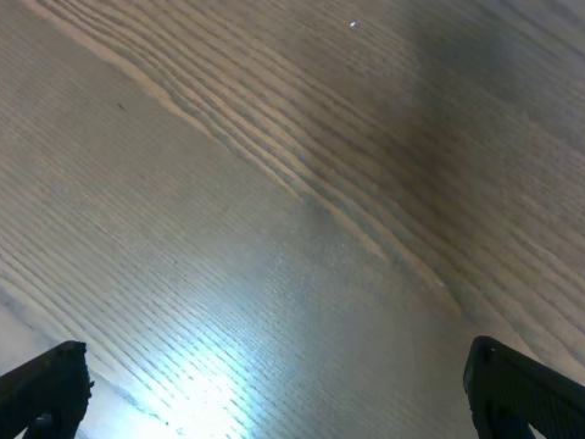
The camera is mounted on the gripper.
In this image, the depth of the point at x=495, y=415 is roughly 8.8 cm.
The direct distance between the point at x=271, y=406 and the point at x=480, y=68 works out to 28.4 cm.
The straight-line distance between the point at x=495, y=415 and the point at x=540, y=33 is 30.3 cm.
